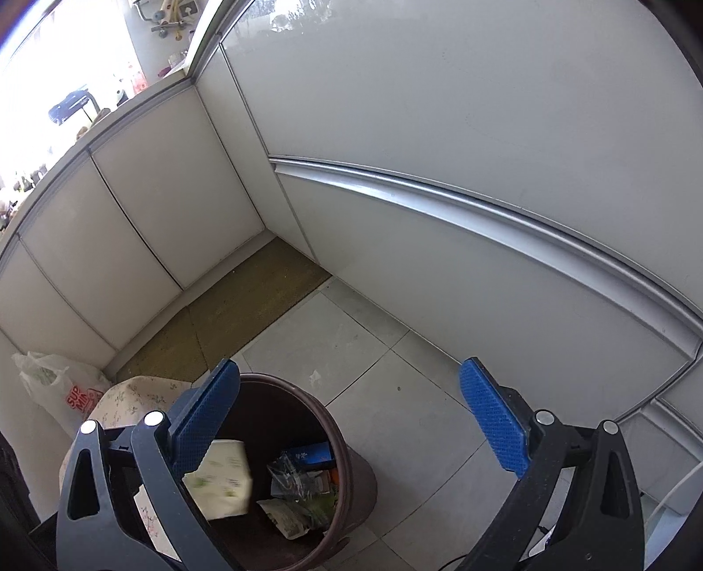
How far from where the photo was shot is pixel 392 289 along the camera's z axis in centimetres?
47.5

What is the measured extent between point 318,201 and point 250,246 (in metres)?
0.628

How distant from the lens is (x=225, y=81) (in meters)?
0.425

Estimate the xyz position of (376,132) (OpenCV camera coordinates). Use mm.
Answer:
(26, -161, 253)

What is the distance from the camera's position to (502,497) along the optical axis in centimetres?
31.3

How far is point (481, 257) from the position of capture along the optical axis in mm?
253

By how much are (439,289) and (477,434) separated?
30.6 centimetres

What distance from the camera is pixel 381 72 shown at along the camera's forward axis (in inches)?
7.52

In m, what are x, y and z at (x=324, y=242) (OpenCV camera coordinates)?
(-0.061, -0.096, 0.601)

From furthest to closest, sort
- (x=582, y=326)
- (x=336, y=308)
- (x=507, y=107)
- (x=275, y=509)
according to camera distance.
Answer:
(x=336, y=308)
(x=275, y=509)
(x=582, y=326)
(x=507, y=107)

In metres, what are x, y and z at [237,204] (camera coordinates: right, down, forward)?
(-0.408, -0.292, 0.886)

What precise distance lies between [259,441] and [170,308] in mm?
754

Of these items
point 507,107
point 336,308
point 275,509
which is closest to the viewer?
point 507,107

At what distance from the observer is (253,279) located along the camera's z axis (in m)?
0.932

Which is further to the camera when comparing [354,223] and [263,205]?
[263,205]

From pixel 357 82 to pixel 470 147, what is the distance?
0.135 m

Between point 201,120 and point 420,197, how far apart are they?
80.8 cm

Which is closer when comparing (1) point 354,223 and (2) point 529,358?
(2) point 529,358

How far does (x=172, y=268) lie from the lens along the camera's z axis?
82.0cm

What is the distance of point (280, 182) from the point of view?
561 mm

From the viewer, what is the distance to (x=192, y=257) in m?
0.861

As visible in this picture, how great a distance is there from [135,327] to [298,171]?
2.891 feet

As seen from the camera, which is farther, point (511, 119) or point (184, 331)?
point (184, 331)
